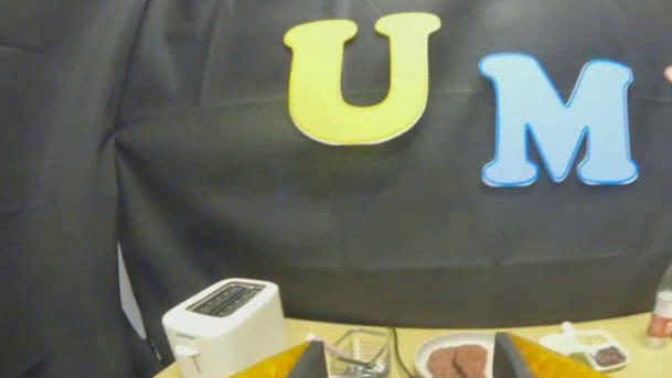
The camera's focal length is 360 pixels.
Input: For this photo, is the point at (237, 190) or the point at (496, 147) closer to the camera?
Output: the point at (496, 147)
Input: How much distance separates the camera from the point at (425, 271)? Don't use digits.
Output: seventy-four centimetres
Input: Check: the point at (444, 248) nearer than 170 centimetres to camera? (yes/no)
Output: yes
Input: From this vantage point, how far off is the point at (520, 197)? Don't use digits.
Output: sixty-seven centimetres
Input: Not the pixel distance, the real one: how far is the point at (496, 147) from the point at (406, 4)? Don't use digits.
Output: forty-four centimetres
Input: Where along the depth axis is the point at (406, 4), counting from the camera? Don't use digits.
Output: seventy-two centimetres
